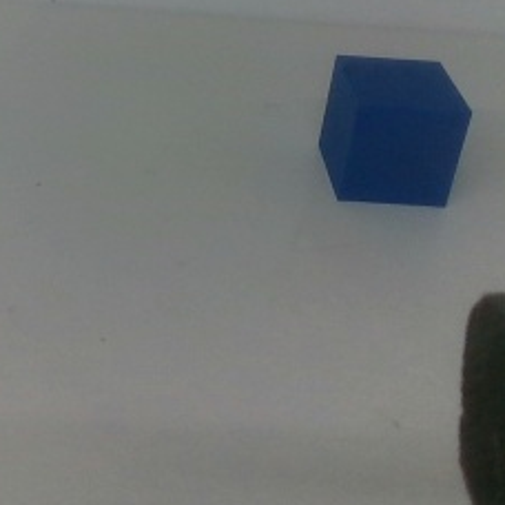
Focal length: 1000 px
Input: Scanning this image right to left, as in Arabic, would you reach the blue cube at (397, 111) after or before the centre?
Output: before
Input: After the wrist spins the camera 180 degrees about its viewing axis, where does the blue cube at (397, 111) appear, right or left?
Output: left
